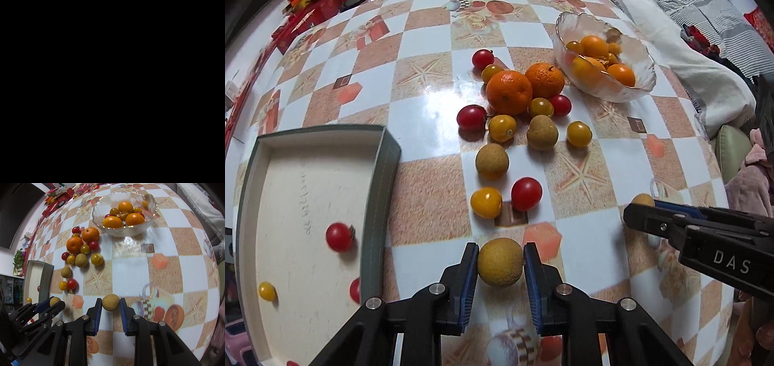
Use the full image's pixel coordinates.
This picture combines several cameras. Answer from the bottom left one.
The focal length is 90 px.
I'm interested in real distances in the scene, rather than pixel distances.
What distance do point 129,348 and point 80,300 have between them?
0.458 feet

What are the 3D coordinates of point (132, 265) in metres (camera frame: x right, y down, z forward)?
(0.038, -0.024, 0.144)

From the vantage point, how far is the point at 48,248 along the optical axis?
9.62 inches

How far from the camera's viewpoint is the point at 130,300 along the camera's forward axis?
5.43 inches

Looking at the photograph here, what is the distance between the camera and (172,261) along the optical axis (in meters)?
0.121

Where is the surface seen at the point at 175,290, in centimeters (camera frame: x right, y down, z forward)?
(10.9, 1.9, 11.4)

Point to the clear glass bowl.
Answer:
[151,201]

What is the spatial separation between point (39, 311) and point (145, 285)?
0.210 m

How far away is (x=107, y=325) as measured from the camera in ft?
0.472

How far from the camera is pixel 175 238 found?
12.0 cm

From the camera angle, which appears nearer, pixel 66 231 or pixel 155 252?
pixel 155 252

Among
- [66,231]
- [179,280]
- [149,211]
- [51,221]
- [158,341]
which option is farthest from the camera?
[51,221]

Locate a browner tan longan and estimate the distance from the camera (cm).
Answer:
[110,302], 11.1 cm

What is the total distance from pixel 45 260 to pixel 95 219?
0.229m

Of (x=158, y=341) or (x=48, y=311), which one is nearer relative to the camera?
(x=158, y=341)

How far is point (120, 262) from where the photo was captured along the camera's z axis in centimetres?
15.2

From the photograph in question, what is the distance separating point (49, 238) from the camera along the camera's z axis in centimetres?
25.9

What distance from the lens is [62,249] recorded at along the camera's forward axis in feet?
0.692

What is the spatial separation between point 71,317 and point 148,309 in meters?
0.163
